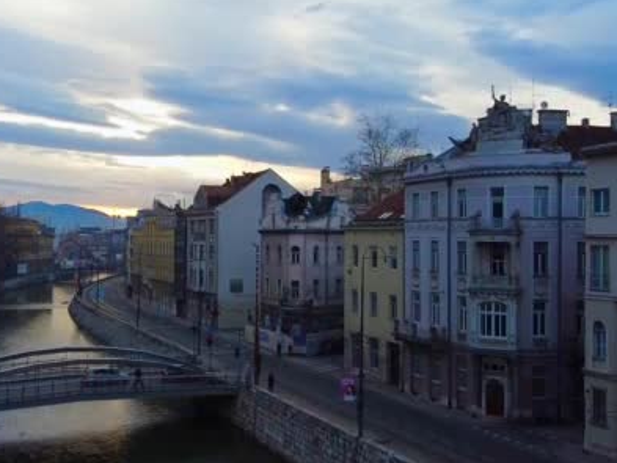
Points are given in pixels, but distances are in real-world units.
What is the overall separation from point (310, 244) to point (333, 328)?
575 cm

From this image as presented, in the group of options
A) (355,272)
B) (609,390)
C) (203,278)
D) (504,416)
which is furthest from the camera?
(203,278)

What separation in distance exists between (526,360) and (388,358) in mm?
9618

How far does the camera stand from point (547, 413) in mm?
35319

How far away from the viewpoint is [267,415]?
37.4 meters

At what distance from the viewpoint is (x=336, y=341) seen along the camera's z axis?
56.1 metres

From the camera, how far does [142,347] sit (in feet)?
206

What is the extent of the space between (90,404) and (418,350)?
17813 mm

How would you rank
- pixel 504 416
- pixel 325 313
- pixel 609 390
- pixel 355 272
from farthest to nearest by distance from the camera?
pixel 325 313
pixel 355 272
pixel 504 416
pixel 609 390

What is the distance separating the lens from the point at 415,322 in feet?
133

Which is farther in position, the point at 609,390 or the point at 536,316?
the point at 536,316

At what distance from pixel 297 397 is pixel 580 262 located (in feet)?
41.1

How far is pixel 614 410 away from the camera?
92.8ft

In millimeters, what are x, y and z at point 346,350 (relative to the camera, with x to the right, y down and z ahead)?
(1954, 6219, 48891)

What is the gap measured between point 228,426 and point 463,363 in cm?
1124

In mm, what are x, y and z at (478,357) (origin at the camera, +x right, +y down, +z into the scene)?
(6469, 4804, 36159)

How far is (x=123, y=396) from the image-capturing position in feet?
122

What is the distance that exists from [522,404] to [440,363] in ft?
14.3

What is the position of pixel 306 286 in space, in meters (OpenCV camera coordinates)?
(-0.11, 3.54, 60.36)

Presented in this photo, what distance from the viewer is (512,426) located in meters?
34.0

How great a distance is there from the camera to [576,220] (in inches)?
1410

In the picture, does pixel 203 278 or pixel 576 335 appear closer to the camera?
pixel 576 335

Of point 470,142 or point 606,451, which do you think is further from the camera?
point 470,142
